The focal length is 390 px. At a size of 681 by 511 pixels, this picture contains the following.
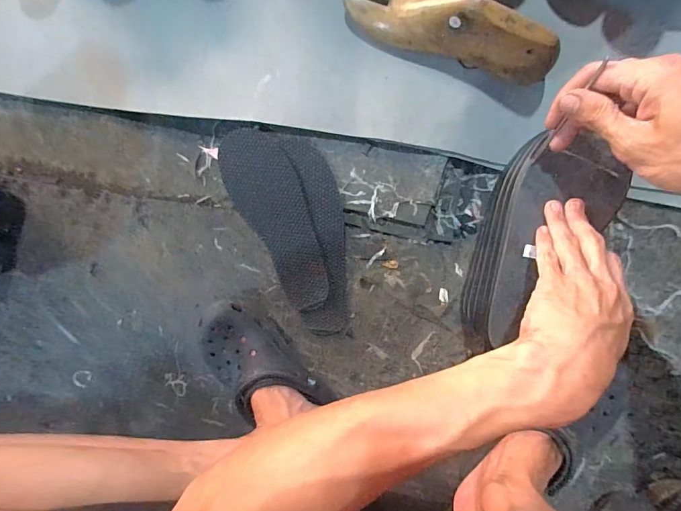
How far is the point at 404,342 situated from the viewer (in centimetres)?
52.0

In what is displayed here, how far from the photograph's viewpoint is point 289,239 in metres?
0.516

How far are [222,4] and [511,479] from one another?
25.67 inches

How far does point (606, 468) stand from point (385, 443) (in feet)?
1.374

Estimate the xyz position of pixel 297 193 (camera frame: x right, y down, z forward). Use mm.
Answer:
(-53, -77, 495)

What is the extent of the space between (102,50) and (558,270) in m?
0.633

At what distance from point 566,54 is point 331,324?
433 millimetres

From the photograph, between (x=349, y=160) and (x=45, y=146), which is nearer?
(x=349, y=160)

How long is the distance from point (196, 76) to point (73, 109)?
0.198m

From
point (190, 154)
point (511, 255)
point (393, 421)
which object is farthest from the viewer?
point (190, 154)

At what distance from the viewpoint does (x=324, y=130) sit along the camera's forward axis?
484 mm

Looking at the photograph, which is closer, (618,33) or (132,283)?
(618,33)

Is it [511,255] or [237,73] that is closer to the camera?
[511,255]

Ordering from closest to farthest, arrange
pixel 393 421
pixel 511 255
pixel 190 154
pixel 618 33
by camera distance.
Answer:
pixel 393 421 < pixel 511 255 < pixel 618 33 < pixel 190 154

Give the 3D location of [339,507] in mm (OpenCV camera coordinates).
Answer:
(-1, 169, 260)

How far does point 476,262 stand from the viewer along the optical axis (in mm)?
501

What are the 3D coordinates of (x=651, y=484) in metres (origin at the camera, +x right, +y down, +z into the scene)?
(0.385, 0.284, 0.477)

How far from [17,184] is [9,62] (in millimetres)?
173

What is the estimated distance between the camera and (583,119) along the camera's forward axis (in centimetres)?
30.4

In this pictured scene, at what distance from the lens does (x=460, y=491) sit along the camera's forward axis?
47.1cm

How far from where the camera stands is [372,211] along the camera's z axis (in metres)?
0.490

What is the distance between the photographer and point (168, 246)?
55.9 centimetres

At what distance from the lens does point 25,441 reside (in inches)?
14.27
